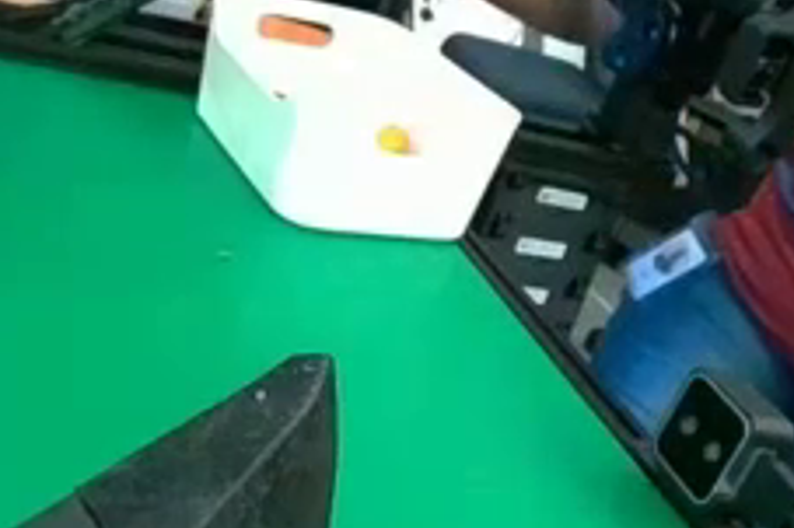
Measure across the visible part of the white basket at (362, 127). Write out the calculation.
True span ≈ 19.4 cm
Edges: (201, 90), (502, 157)
Span in pixels = √((502 − 201)² + (157 − 90)²) = 308 px
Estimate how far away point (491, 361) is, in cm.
56.1
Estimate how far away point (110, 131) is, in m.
0.663
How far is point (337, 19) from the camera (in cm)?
78.6
